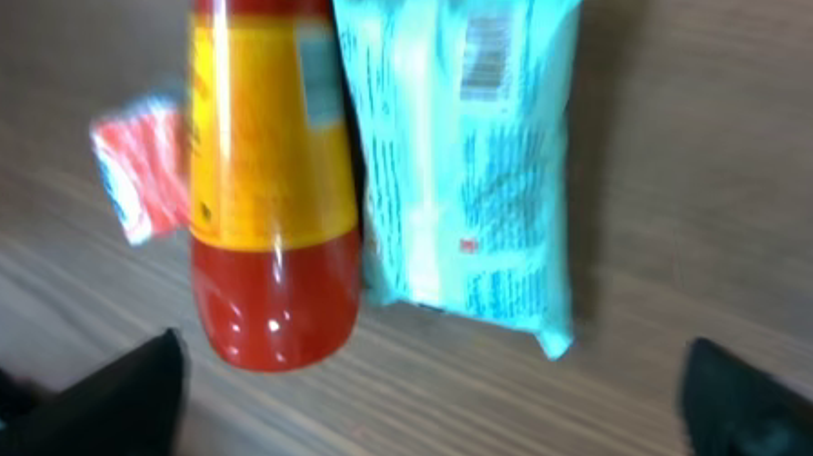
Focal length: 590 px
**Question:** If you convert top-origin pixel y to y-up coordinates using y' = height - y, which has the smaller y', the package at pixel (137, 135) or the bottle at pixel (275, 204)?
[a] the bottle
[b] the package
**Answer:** [a]

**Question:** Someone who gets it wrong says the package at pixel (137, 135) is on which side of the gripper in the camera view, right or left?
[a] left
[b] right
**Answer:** [b]

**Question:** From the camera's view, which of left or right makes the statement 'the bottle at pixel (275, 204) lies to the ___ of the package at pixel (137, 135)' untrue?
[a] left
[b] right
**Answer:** [a]

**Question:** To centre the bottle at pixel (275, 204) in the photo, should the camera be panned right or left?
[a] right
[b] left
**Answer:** [b]

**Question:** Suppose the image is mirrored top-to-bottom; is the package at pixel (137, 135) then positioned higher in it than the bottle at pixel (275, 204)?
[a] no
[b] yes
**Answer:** [a]

